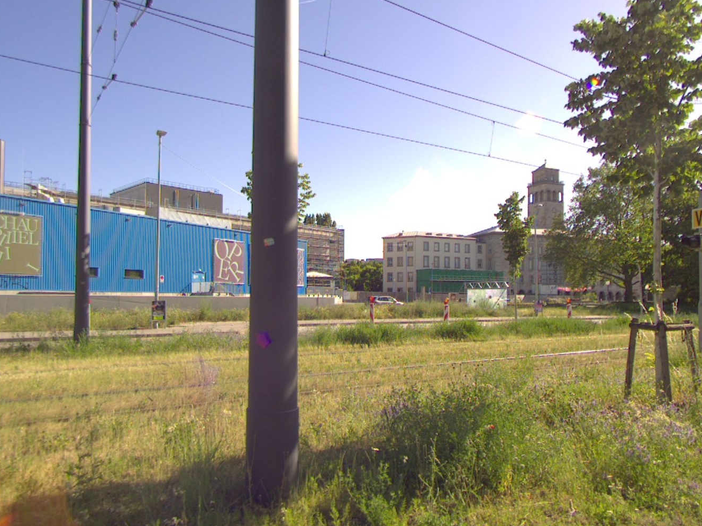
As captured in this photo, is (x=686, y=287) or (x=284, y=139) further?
(x=686, y=287)

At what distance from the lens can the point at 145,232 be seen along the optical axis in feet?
154

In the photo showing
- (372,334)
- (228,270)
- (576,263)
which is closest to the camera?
(372,334)

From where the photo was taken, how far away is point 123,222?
148 feet

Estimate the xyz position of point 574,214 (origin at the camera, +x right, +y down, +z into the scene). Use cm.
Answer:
(3281, -687, 7849)

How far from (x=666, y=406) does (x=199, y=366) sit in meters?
7.09

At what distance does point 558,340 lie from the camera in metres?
15.6

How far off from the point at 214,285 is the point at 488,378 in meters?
49.7

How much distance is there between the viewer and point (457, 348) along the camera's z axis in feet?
46.3

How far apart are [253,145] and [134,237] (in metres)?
46.4

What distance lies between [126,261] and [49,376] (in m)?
40.3

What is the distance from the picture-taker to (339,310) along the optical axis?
109 feet

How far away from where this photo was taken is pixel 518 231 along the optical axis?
22.6 metres

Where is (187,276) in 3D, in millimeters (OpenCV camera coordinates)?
(-16173, 1341, 50731)

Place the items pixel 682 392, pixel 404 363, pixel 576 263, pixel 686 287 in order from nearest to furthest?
pixel 682 392, pixel 404 363, pixel 686 287, pixel 576 263

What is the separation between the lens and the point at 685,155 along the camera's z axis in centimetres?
622

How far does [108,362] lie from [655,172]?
10.0 m

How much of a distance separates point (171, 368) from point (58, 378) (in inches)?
74.3

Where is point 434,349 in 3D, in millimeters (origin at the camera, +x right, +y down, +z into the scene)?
(2053, 2055, 12863)

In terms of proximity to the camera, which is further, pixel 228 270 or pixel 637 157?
pixel 228 270

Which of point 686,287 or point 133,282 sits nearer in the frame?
point 133,282

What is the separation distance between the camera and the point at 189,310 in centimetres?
2892

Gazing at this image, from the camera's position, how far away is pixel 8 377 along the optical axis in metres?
8.20
